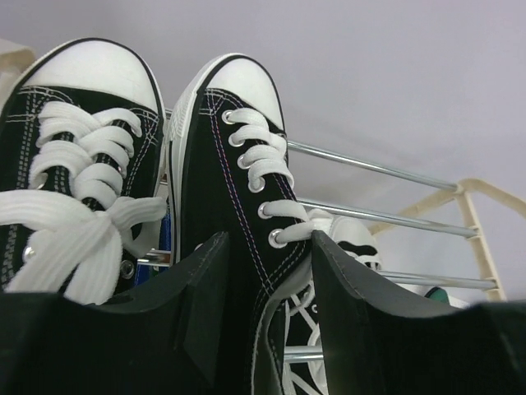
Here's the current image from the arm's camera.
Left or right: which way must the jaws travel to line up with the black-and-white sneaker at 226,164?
Hmm, left.
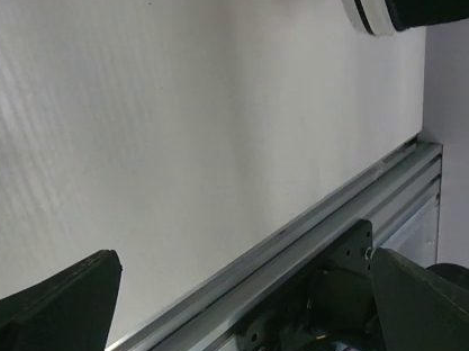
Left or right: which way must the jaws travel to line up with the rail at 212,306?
Hmm, left.
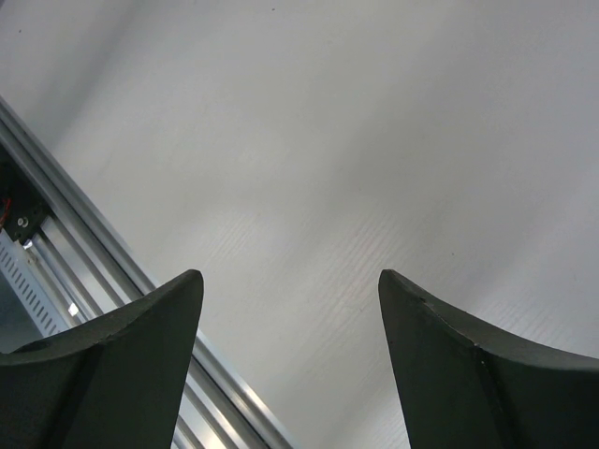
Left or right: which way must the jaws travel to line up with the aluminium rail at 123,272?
Hmm, left.
